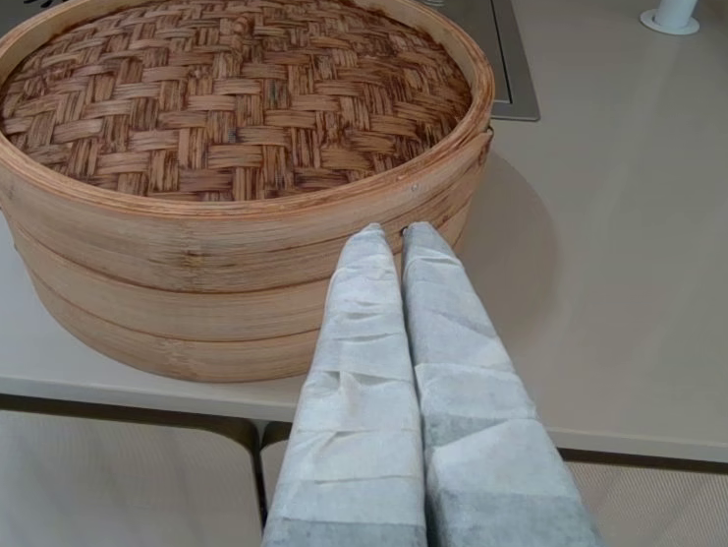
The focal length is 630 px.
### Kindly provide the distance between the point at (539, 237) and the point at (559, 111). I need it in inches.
6.4 in

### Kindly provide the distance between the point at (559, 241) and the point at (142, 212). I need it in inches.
11.3 in

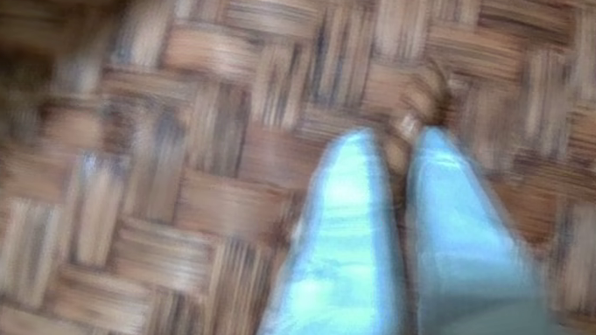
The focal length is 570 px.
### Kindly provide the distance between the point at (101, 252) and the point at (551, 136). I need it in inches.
4.3 in

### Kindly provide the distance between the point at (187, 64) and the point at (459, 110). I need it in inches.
2.6 in

